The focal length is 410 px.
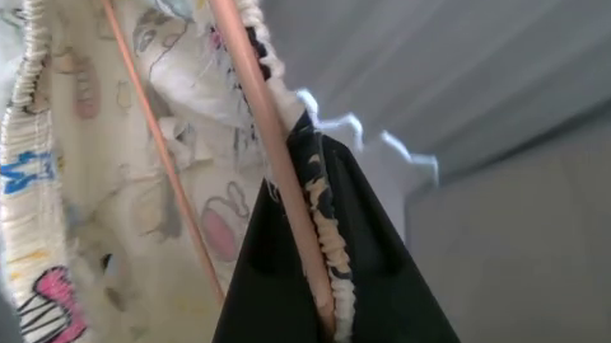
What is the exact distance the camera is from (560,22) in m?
1.153

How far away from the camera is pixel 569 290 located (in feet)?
3.482

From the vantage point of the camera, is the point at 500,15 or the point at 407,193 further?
the point at 407,193

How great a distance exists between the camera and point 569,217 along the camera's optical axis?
112.4 cm

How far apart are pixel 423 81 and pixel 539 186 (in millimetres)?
477

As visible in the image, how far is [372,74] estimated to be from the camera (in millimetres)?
1411

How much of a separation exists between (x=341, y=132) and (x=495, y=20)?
2.153ft

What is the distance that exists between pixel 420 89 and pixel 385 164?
358 mm

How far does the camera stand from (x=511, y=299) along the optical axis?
117.6cm

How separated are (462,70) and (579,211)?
0.531 meters

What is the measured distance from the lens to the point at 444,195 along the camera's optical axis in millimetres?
1511

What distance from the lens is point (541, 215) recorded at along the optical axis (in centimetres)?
118.9

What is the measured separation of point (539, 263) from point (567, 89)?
57.4cm

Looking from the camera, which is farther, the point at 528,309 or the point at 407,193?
the point at 407,193

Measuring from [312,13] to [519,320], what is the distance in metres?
1.027

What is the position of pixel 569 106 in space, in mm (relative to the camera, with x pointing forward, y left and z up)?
(1386, -858, 215)

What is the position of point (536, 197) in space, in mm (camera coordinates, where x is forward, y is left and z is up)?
(1224, -661, -73)

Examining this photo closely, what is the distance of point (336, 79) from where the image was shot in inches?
57.16

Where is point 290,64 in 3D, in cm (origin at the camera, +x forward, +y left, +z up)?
(140.6, 5.1, 37.2)

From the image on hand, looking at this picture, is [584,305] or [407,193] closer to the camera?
[584,305]

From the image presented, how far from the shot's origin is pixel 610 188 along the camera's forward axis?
1064 mm
